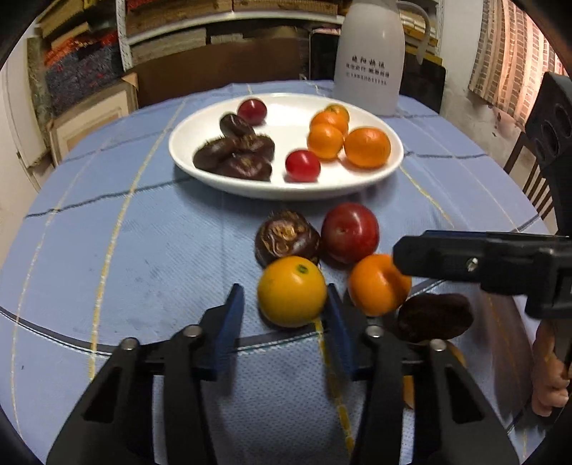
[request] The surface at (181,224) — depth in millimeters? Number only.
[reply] 168
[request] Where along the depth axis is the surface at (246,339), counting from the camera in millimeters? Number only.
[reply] 113
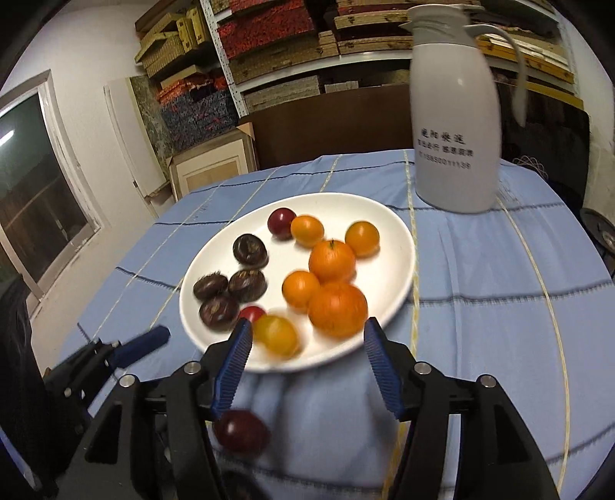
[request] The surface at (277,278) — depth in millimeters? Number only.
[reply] 263
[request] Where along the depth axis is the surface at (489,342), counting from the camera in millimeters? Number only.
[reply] 148
